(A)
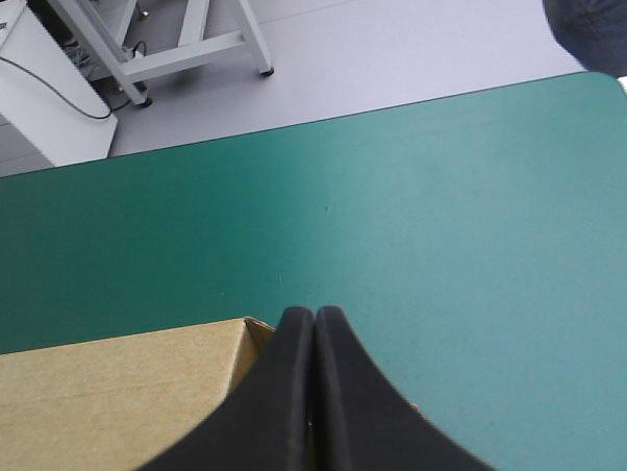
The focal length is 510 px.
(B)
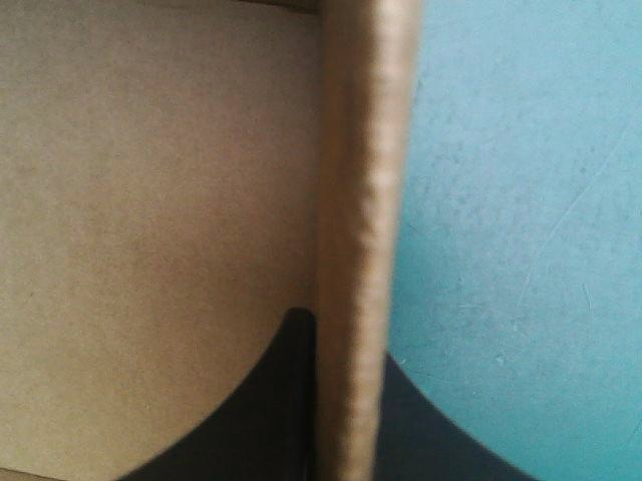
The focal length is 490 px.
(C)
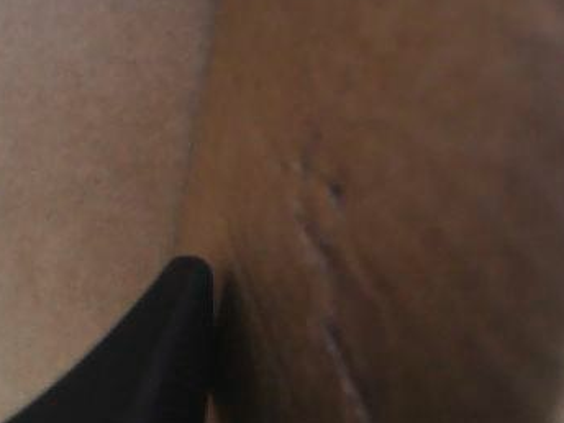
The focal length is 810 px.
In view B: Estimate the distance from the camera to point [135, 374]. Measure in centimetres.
roughly 18.7 centimeters
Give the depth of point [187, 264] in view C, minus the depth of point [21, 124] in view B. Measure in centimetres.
-5.2 centimeters
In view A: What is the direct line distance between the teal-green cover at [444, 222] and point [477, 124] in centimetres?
roughly 13.1 centimeters
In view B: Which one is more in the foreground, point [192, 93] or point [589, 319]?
point [192, 93]
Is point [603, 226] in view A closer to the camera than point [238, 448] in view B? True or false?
false
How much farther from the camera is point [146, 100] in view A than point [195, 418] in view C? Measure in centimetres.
198.9 centimeters
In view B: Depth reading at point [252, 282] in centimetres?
roughly 17.7 centimeters
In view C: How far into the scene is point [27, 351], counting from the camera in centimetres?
roughly 18.7 centimeters
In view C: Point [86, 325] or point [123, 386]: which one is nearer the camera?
point [123, 386]
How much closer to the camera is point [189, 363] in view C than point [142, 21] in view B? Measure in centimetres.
5.7 centimeters
